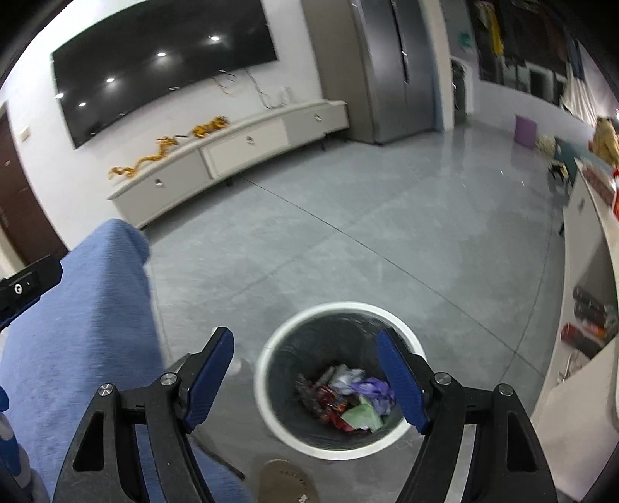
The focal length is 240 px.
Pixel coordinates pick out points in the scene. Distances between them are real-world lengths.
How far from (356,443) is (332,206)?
1.007 meters

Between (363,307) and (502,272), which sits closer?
(363,307)

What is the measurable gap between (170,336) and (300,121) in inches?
62.08

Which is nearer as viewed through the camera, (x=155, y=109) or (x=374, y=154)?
(x=155, y=109)

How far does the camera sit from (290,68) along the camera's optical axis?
4.677 feet

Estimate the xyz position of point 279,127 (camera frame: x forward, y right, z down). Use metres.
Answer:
(1.431, -0.178, -0.979)

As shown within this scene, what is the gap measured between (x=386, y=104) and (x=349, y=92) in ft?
1.012

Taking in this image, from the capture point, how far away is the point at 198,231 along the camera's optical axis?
3.950 feet

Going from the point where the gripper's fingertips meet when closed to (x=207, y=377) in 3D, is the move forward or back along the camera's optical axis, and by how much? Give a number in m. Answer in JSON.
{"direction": "back", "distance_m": 0.046}

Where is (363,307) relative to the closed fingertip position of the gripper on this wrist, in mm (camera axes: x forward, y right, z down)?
(258, 96, 27)

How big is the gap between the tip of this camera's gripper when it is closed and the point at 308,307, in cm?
61.0

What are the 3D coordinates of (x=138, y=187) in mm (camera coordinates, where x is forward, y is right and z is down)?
(1085, -983, -485)

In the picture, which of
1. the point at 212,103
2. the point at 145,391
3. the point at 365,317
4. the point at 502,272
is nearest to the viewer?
the point at 145,391

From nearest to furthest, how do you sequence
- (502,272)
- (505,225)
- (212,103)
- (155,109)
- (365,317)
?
(365,317) → (502,272) → (505,225) → (155,109) → (212,103)

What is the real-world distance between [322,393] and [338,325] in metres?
0.149

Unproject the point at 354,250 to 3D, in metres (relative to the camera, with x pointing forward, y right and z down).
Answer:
(0.874, 0.184, -0.072)

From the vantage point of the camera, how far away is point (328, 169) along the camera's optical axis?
1.448 m

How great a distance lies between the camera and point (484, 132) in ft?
6.321

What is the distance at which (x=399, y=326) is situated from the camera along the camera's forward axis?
34.1cm

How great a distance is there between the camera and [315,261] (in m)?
0.868

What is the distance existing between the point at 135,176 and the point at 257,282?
1063 millimetres

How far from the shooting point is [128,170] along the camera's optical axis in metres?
1.102

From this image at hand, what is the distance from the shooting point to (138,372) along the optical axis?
0.678 feet

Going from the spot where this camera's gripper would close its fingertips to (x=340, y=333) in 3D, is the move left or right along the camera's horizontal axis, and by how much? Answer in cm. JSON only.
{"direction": "right", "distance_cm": 6.4}

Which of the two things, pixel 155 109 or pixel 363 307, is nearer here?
pixel 363 307

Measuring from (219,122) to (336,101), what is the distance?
0.976 meters

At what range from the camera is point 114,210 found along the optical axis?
4.070 ft
